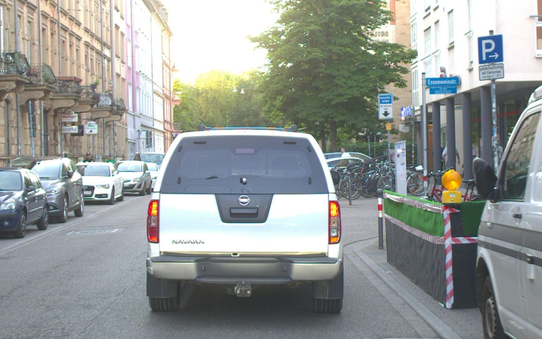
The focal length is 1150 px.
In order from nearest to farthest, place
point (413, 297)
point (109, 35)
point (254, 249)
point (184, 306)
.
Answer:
point (254, 249)
point (184, 306)
point (413, 297)
point (109, 35)

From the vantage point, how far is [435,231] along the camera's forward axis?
41.2ft

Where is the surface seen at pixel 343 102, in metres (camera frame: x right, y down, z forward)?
(3.31, -3.04, 52.77)

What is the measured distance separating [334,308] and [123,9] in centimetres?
6951

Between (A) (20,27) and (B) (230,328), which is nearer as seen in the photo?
(B) (230,328)

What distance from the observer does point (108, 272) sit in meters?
15.2

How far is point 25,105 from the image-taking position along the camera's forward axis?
45.2m

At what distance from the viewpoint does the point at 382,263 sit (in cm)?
1620

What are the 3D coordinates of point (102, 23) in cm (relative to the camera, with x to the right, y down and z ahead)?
(-1013, -868, 6886)

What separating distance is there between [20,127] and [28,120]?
2.37ft

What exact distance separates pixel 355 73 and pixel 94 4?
62.4ft

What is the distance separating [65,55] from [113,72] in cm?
1710

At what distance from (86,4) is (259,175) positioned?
53617 millimetres

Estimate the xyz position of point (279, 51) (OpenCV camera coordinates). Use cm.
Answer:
(46, -657, 6478)

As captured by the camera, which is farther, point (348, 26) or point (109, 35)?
point (109, 35)

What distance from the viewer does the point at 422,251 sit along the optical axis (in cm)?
1361

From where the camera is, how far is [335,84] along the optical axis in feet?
177

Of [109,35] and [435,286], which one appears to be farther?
[109,35]

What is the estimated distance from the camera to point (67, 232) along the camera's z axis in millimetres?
24338

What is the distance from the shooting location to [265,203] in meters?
9.97

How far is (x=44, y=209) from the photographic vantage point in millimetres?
24209

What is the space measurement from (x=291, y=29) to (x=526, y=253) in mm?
49287

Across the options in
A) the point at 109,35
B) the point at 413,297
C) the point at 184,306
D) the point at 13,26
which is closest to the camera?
the point at 184,306
